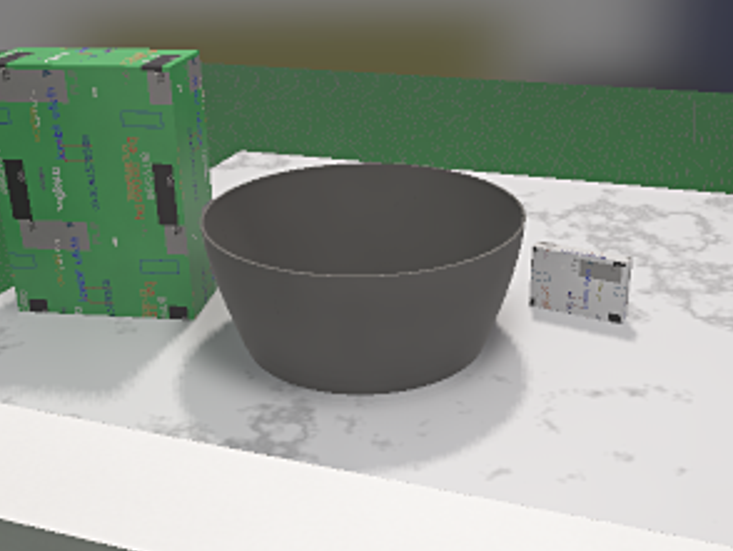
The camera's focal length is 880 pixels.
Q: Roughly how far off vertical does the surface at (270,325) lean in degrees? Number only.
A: 15
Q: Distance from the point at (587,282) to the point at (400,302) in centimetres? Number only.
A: 21
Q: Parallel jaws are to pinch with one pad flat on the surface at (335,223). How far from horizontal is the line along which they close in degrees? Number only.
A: 15
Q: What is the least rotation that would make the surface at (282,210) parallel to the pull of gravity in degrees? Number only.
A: 12
